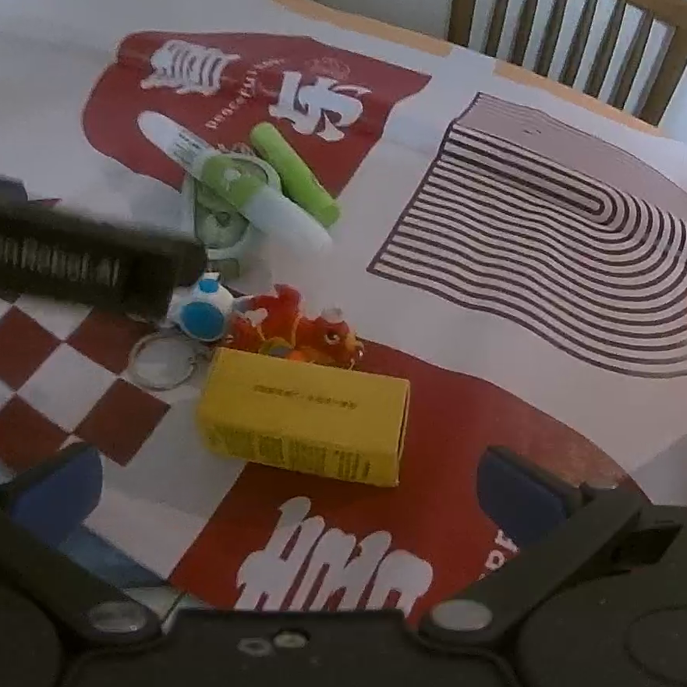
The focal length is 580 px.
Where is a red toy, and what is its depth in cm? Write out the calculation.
Position in the image: (295, 331)
Edges: (231, 312), (357, 334)
Span in the image = √((357 − 231)² + (334 − 312)²) = 128 px
True span ≈ 5.2 cm
Depth = focal length × true span ÷ span in the image = 580 × 5.2 ÷ 128 = 23.6 cm
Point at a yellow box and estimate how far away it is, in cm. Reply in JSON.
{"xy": [304, 424], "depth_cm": 19.3}
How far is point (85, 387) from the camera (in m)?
0.236
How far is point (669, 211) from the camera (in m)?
0.313
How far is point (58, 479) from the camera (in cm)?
10.4
